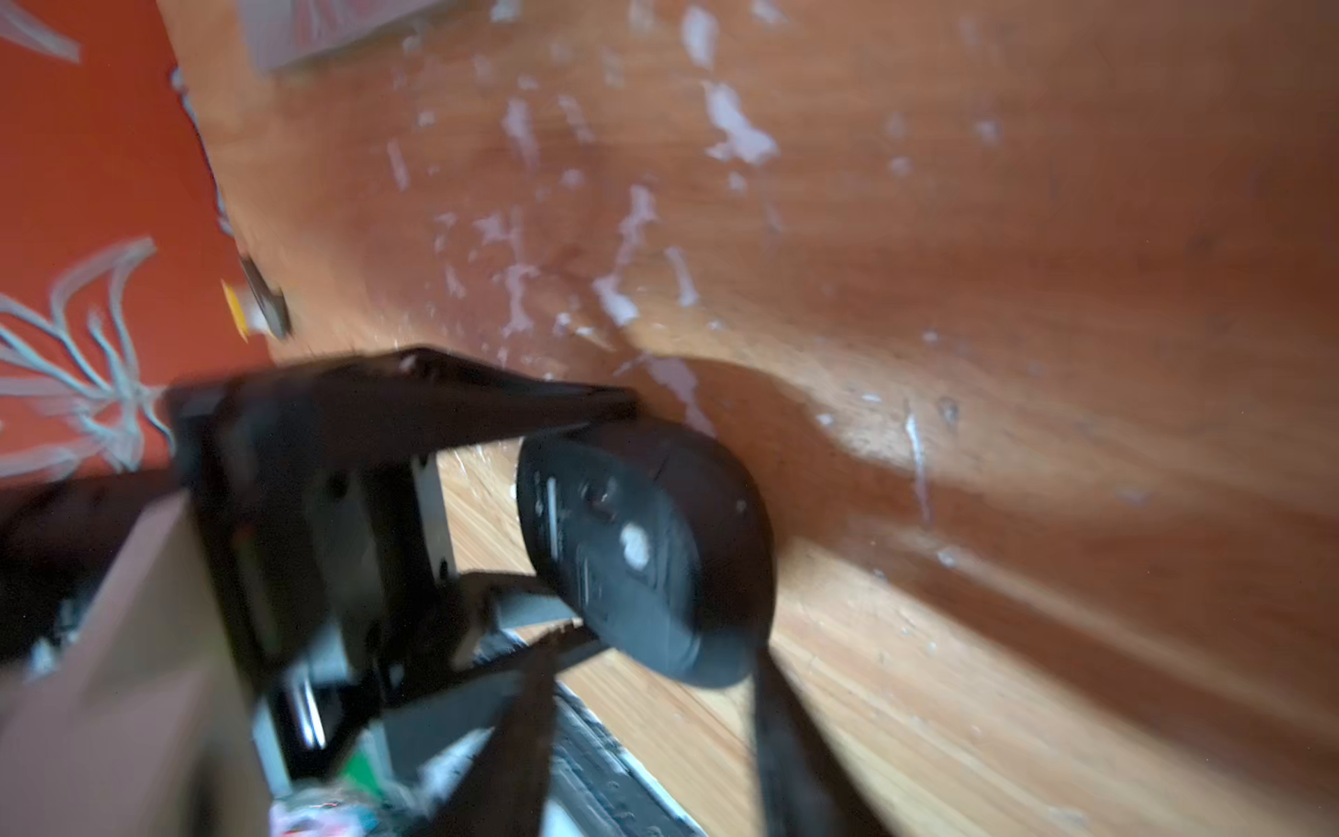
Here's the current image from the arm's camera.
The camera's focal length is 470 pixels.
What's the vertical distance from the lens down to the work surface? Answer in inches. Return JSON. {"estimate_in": 3.8}
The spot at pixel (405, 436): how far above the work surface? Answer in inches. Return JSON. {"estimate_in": 2.4}
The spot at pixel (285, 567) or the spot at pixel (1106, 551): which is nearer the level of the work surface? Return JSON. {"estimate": "spot at pixel (1106, 551)"}
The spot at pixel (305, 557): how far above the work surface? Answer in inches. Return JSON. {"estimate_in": 3.4}
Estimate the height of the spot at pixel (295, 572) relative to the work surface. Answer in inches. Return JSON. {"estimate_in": 3.5}
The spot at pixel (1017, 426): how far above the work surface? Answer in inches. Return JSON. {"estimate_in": 0.0}
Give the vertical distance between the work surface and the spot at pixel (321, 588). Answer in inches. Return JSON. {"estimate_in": 3.3}
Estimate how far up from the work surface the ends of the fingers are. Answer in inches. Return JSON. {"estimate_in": 1.8}
